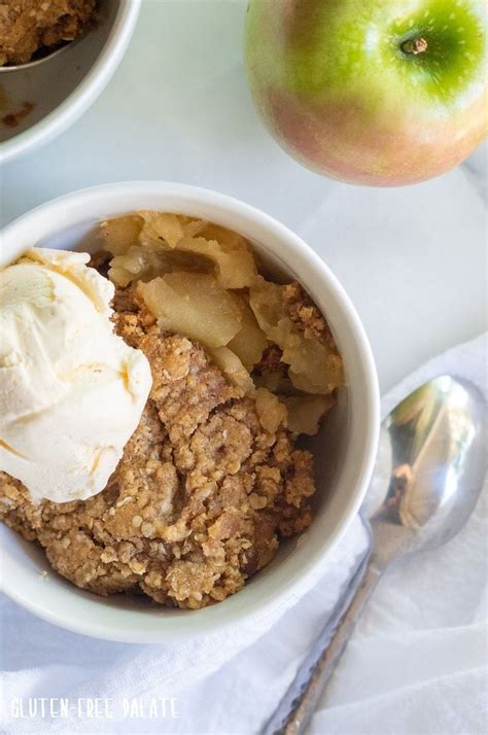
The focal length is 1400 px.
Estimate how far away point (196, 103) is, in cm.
43.4
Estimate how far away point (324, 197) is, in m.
0.44
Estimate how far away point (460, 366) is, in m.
0.46
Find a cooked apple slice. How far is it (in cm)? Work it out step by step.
Location: (193, 307)
Edges: (138, 283), (239, 328)
Size in pixels = √((239 - 138)² + (328 - 283)²) = 111 px
True size ≈ 3.1 cm
Depth = focal length × true size / size in pixels = 1400 × 3.1 / 111 = 39.1 cm
